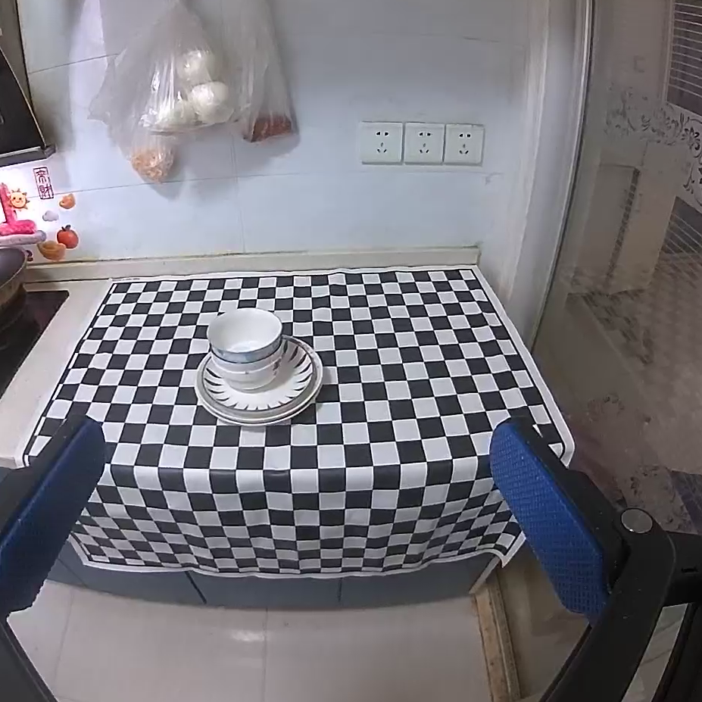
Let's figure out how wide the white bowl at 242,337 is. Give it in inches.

I'd estimate 4.4 in.

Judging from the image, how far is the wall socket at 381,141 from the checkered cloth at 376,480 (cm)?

64.4 cm

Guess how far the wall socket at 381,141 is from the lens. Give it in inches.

About 36.1 in from the camera.

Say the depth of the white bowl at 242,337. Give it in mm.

The camera is 690 mm from the white bowl at 242,337.

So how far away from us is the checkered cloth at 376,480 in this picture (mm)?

I'd say 611 mm.

